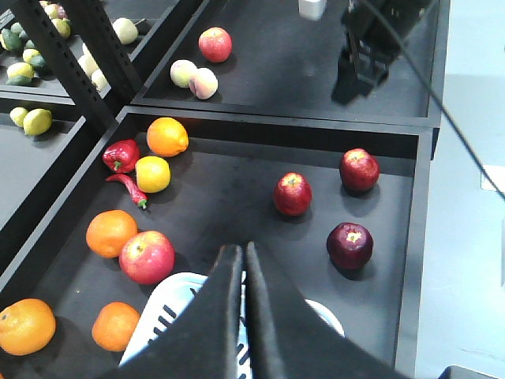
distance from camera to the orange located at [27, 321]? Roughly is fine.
67 centimeters.
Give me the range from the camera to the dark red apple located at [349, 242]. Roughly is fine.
63 centimeters.
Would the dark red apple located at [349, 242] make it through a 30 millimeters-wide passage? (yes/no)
No.
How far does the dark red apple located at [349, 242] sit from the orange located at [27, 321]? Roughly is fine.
56 centimeters.
